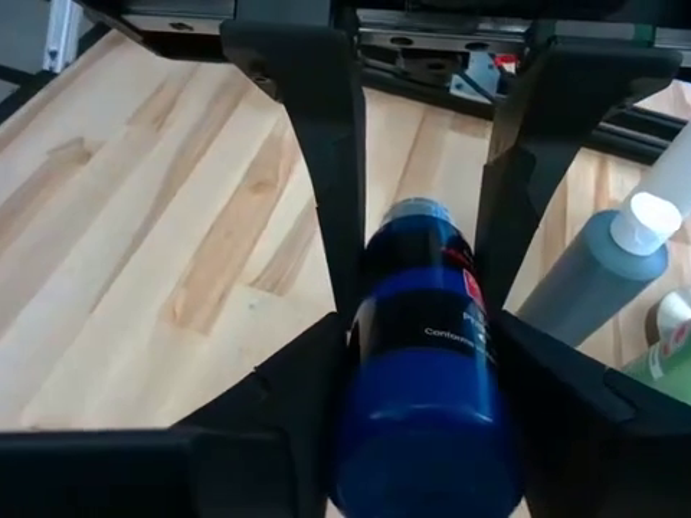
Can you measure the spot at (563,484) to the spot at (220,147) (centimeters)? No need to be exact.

45cm

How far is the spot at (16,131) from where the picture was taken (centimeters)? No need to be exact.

46cm

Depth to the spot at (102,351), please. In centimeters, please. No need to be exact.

34cm

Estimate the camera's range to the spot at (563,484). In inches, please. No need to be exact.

3in

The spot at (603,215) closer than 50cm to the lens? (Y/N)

Y

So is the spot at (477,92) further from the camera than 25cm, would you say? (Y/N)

Y

